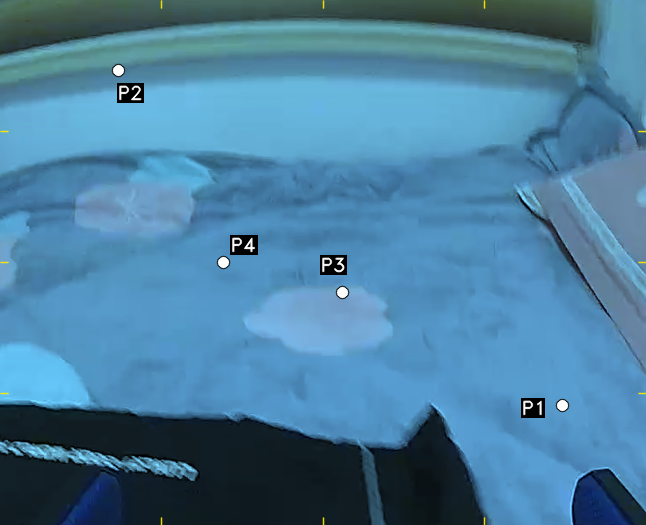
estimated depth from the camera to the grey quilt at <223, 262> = 71.0 cm
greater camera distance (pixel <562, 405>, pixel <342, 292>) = Pixel <342, 292>
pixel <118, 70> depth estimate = 91.7 cm
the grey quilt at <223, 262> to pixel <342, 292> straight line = 17.7 cm
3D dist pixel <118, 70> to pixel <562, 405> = 90.8 cm
